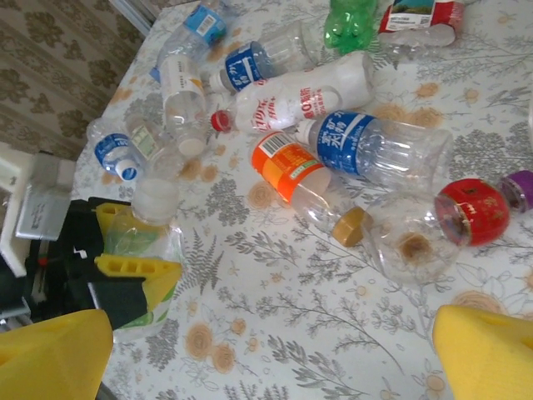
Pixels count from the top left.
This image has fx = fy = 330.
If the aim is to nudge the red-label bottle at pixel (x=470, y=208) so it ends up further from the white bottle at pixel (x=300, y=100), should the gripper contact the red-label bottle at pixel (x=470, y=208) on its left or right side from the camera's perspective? Left.
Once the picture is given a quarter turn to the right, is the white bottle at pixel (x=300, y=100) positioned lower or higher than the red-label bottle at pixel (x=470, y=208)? Higher.
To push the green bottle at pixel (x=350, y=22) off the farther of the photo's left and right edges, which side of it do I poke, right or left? Right.
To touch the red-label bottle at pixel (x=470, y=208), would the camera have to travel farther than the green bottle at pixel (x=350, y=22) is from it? No.
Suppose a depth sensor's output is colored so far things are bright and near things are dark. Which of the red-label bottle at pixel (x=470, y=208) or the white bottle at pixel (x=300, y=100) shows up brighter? The white bottle.
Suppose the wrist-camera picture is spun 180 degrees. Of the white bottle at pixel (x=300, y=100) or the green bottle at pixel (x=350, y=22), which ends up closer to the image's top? The white bottle.
